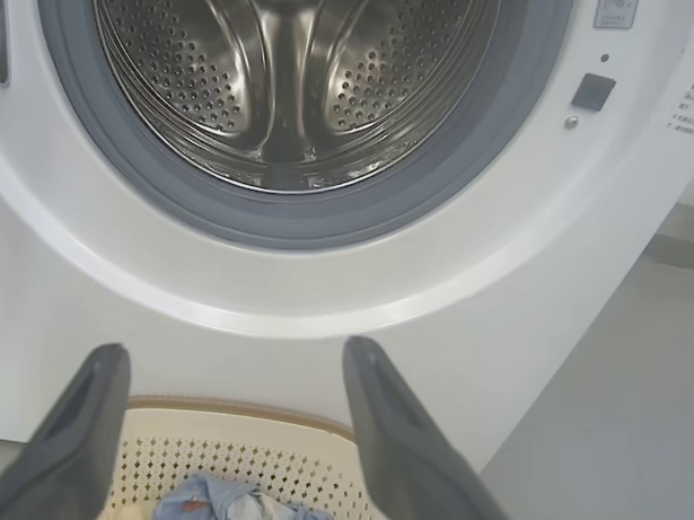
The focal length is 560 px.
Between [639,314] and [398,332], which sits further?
[639,314]

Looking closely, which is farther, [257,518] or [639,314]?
[639,314]

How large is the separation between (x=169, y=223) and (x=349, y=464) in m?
0.278

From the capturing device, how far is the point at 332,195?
0.449 metres

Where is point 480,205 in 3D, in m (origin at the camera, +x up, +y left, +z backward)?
(0.041, -0.099, -0.445)

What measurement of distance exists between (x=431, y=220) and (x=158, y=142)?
0.219m

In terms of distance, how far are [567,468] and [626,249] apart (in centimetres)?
39.7

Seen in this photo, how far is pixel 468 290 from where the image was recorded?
0.467m

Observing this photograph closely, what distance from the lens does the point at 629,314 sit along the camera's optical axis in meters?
1.119

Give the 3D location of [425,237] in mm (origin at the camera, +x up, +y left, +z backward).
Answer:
(18, -60, -454)

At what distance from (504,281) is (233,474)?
1.017ft

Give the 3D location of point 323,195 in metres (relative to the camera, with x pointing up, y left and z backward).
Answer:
(0.052, 0.020, -0.451)

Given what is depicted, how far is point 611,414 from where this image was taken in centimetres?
86.1

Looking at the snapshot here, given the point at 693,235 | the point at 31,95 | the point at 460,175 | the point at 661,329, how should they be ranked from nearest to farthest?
the point at 31,95 < the point at 460,175 < the point at 661,329 < the point at 693,235

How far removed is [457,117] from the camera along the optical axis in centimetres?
42.1

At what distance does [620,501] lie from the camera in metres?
0.728

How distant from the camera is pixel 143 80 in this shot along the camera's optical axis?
0.446m

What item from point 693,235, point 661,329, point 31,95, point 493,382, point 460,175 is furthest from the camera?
point 693,235

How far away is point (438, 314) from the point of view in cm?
47.5

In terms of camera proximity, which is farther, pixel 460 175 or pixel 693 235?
pixel 693 235

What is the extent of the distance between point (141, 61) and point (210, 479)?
374 millimetres

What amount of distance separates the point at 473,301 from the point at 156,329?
259mm

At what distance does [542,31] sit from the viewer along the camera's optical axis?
0.373 meters
